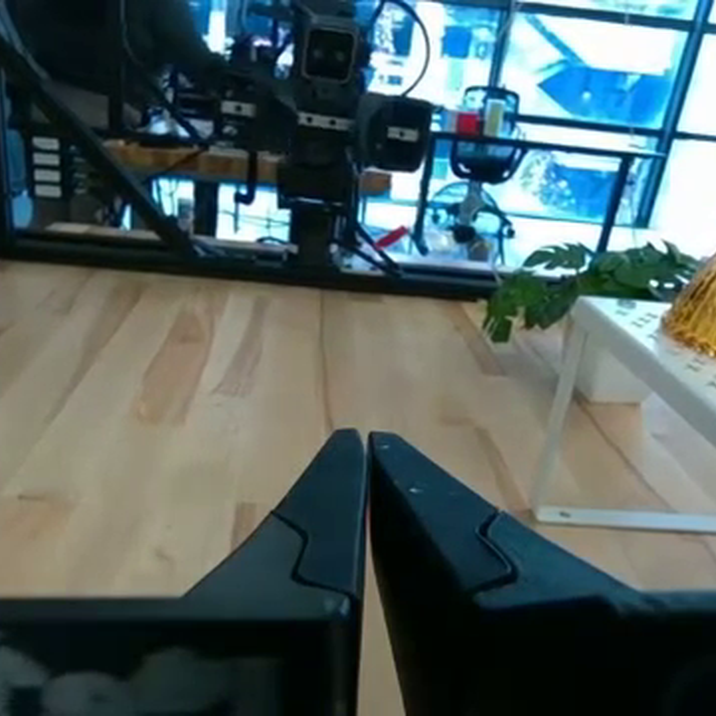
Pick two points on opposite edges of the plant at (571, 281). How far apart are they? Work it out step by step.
Actual span ~ 15.5 cm
Opposite edges: (488, 304), (678, 252)
Span in the image = sqrt((678 - 488)**2 + (304 - 252)**2) = 197 px
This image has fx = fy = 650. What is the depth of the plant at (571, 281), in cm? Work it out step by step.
Depth = focal length * actual span / span in the image = 650 * 15.5 / 197 = 51.1 cm
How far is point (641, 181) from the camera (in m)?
3.550
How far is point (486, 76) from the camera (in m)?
3.304
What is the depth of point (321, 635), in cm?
3.5
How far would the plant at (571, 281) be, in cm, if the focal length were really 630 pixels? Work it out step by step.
Depth = focal length * actual span / span in the image = 630 * 15.5 / 197 = 49.6 cm
